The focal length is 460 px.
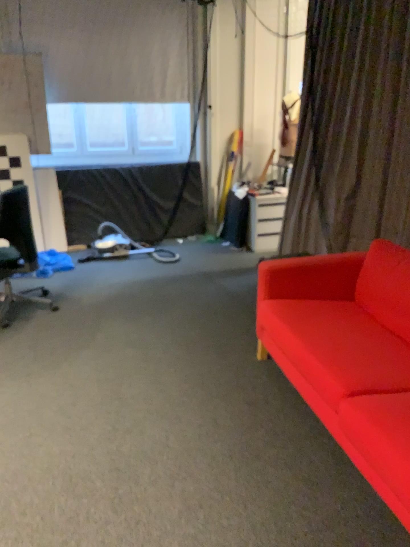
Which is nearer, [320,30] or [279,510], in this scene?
[279,510]

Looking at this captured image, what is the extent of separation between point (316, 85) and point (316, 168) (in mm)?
664

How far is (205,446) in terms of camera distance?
7.01 feet

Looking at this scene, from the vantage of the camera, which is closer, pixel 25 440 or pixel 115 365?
pixel 25 440

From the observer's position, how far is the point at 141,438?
220 cm

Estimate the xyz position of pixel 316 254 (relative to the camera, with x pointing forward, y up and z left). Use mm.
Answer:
(3744, 107, -908)

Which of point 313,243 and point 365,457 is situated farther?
point 313,243

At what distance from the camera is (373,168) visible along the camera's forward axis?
3.23 m

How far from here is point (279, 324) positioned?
2.41 m

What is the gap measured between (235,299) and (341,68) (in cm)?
193

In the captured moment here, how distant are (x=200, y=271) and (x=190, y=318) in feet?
3.36

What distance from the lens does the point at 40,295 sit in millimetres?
3881

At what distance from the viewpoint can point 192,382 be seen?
264 cm

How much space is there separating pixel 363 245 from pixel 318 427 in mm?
1606

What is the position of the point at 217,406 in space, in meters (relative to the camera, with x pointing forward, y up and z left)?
(2.43, -0.73, -0.07)

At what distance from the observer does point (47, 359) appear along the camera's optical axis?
9.52 ft

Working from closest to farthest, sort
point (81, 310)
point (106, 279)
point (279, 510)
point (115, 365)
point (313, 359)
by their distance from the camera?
point (279, 510) → point (313, 359) → point (115, 365) → point (81, 310) → point (106, 279)

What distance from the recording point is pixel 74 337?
317 centimetres

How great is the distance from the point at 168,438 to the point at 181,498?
0.37m

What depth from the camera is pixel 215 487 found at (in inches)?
75.2

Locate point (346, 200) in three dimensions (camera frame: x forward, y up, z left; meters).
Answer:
(3.45, 0.50, -1.06)

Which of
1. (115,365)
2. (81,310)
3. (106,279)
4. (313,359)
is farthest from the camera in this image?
(106,279)

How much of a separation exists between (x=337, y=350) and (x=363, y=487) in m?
0.57
